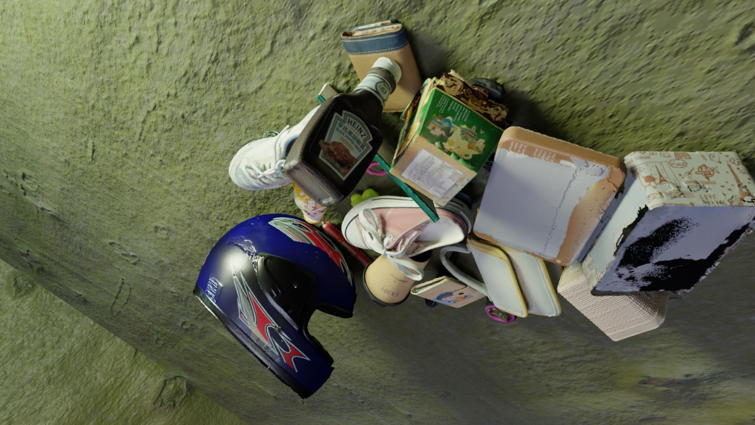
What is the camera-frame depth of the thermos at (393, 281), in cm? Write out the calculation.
Edges: (370, 297), (432, 251)
Real size parallel to the image plane: about 13.3 cm
Size in pixels = sqrt((432 - 370)^2 + (297 - 251)^2) = 77 px
Focal length: about 540 px
Distance from the camera = focal length * real size / size in pixels = 540 * 13.3 / 77 = 93.3 cm
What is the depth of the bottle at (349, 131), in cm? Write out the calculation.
Edges: (397, 63), (305, 194)
Real size parallel to the image plane: about 17.6 cm
Size in pixels = sqrt((397 - 305)^2 + (194 - 63)^2) = 160 px
Distance from the camera = focal length * real size / size in pixels = 540 * 17.6 / 160 = 59.4 cm
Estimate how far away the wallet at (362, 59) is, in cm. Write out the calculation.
Edges: (363, 24), (402, 112)
Real size parallel to the image plane: about 11.9 cm
Size in pixels = sqrt((402 - 363)^2 + (112 - 24)^2) = 96 px
Distance from the camera = focal length * real size / size in pixels = 540 * 11.9 / 96 = 66.9 cm
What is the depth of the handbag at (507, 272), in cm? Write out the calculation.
Edges: (440, 257), (557, 296)
Real size parallel to the image plane: about 18.9 cm
Size in pixels = sqrt((557 - 440)^2 + (296 - 257)^2) = 123 px
Distance from the camera = focal length * real size / size in pixels = 540 * 18.9 / 123 = 83.0 cm
